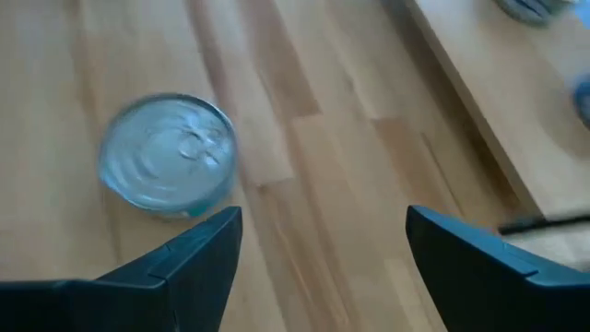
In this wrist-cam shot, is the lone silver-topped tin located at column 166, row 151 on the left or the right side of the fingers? left
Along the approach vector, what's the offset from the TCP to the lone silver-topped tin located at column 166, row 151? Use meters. around 0.095 meters
